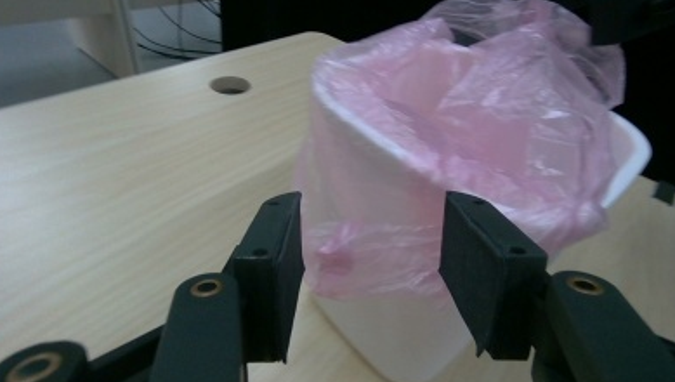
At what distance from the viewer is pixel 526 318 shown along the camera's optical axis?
73 mm

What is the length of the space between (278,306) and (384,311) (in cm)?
13.8

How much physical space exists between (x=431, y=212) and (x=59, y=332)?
229mm

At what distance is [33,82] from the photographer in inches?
62.53

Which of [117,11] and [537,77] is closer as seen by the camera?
[537,77]

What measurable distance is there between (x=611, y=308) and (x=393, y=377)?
18.7 cm

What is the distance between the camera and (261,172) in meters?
0.353

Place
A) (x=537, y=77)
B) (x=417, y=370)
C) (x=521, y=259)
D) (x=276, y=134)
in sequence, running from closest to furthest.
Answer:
(x=521, y=259) < (x=537, y=77) < (x=417, y=370) < (x=276, y=134)

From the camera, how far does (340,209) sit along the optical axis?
0.168 metres

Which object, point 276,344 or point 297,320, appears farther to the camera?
point 297,320

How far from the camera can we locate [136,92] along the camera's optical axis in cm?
43.0

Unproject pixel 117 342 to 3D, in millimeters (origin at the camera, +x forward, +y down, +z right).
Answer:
(220, 89, -130)

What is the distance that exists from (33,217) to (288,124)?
0.243 meters

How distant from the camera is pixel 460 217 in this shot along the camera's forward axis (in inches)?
3.52

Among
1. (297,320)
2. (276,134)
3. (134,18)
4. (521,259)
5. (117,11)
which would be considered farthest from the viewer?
(134,18)

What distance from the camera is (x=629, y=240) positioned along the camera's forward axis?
0.353 m

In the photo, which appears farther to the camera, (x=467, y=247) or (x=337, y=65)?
(x=337, y=65)

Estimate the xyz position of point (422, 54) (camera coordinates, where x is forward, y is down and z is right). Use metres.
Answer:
(0.189, -0.069, 0.043)

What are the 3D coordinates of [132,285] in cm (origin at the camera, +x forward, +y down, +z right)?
(24.9, 6.3, -13.6)

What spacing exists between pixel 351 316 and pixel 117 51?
1801 mm

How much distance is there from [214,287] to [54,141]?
371 millimetres

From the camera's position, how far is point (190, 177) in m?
0.335

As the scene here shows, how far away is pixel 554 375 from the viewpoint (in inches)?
2.60
